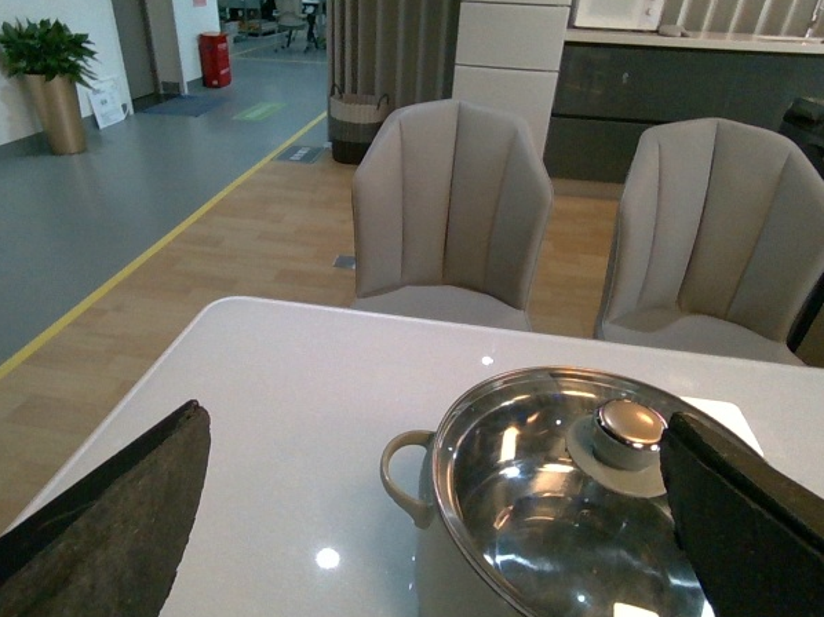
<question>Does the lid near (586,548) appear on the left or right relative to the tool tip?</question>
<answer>right</answer>
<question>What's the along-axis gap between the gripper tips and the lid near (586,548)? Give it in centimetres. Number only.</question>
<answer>20.4</answer>
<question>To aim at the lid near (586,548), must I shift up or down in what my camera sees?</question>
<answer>down</answer>
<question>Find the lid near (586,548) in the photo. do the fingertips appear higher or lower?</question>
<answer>higher</answer>
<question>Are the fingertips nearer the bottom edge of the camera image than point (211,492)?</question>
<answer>no</answer>
